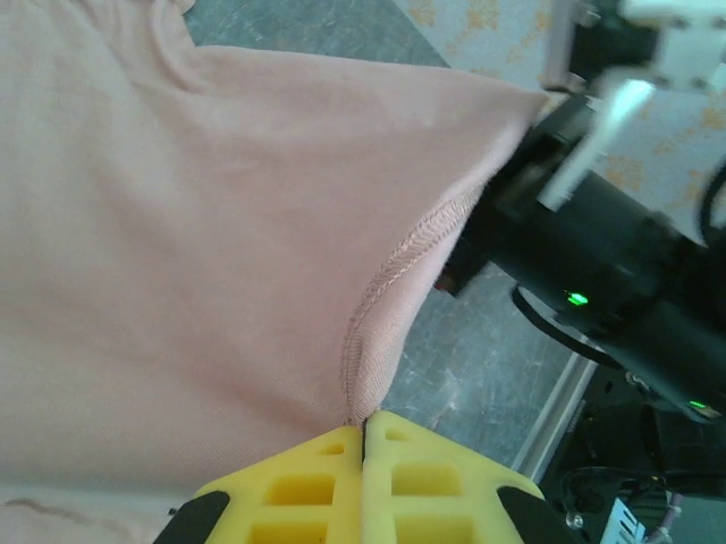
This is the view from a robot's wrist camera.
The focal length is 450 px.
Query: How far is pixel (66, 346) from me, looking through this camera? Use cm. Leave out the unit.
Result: 26.8
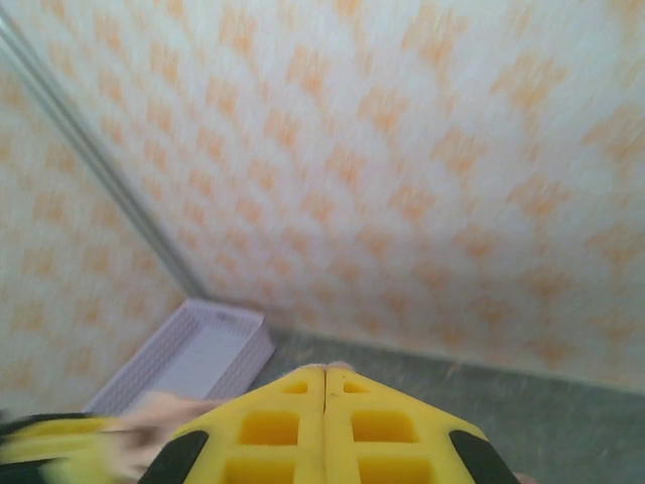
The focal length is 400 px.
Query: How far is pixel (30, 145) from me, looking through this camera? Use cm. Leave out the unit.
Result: 65.4
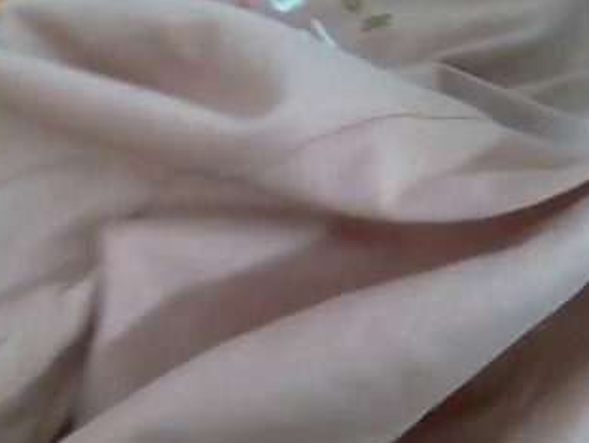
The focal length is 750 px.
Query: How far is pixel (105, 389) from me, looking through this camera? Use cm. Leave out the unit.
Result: 15.5
